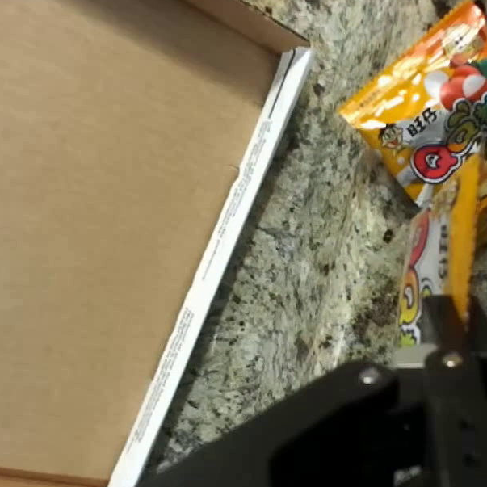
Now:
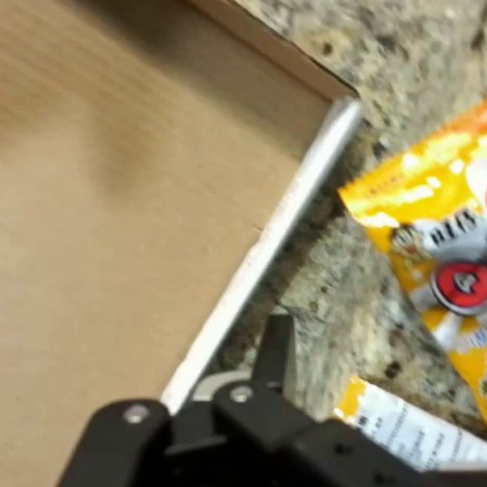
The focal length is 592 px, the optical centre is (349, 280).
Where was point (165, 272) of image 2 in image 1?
[164, 215]
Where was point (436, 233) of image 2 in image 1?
[411, 127]
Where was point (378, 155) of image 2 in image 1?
[318, 94]
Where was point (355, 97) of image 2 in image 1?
[307, 46]
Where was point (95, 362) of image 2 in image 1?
[117, 303]
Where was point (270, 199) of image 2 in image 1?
[240, 140]
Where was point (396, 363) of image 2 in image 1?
[389, 231]
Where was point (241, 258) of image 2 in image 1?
[224, 194]
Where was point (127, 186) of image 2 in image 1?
[120, 145]
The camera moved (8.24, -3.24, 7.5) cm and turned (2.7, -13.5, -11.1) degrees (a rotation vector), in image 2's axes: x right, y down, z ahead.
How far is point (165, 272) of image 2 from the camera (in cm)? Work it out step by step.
Same point in image 1: (164, 215)
Lens distortion: small
Without the rotation = (164, 215) rotated by (-2.7, 13.5, 11.1) degrees = (321, 225)
Shift in x = 321 - 165 = 156 px
Pixels from centre = 321 - 349 = -28 px
Depth = (focal length * move right - pixels from centre * move ahead) / shift = (592 * 8.24 - (-28) * 7.5) / 156 = (4878.08 - (-210)) / 156 = 5088.08 / 156 = 32.6 cm
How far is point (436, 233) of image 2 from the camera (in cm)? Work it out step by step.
Same point in image 1: (411, 127)
Lens distortion: small
Without the rotation = (411, 127) rotated by (-2.7, 13.5, 11.1) degrees = (584, 178)
Shift in x = 584 - 436 = 148 px
Pixels from centre = 584 - 349 = 235 px
Depth = (focal length * move right - pixels from centre * move ahead) / shift = (592 * 8.24 - 235 * 7.5) / 148 = (4878.08 - 1762.5) / 148 = 3115.58 / 148 = 21.1 cm
